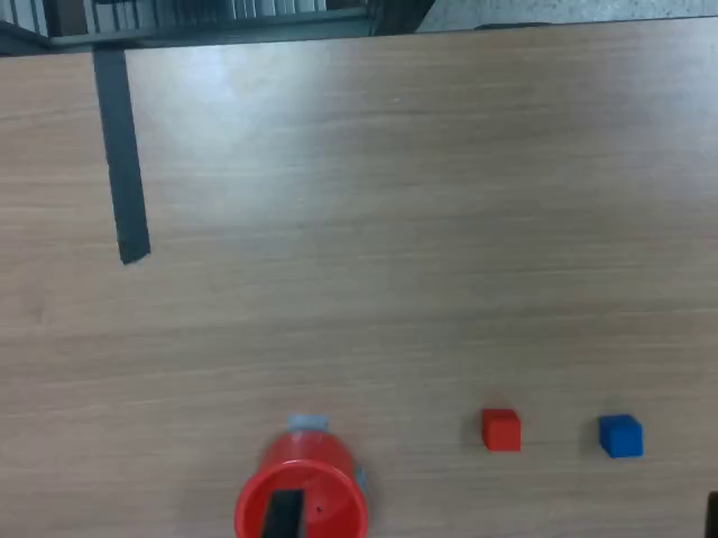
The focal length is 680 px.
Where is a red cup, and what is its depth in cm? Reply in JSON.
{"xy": [312, 462], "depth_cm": 48.9}
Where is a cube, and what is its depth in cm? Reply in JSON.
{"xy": [619, 430], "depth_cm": 53.9}
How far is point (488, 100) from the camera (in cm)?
51.8
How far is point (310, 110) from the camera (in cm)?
51.5
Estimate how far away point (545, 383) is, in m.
0.559
